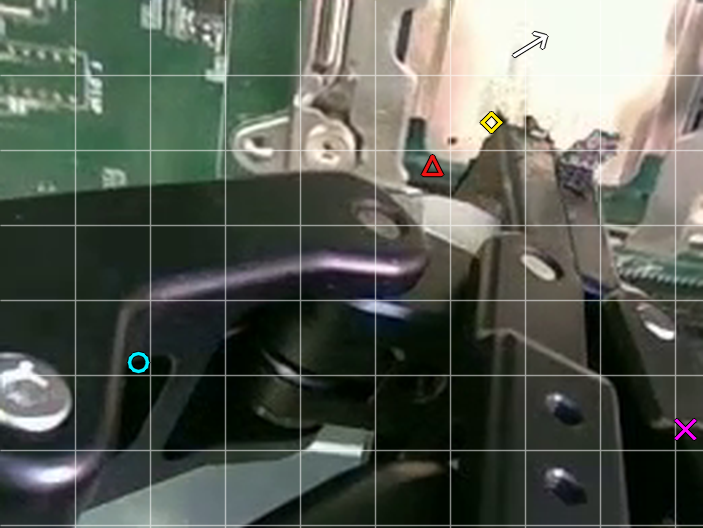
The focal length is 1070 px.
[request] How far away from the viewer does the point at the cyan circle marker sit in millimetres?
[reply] 99
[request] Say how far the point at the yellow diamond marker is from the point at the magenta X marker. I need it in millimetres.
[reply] 91
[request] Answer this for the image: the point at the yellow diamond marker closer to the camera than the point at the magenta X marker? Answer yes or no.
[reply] No.
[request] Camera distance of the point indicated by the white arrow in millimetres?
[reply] 170
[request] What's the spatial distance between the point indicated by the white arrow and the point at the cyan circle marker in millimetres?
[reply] 99
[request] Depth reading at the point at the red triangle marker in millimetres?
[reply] 187
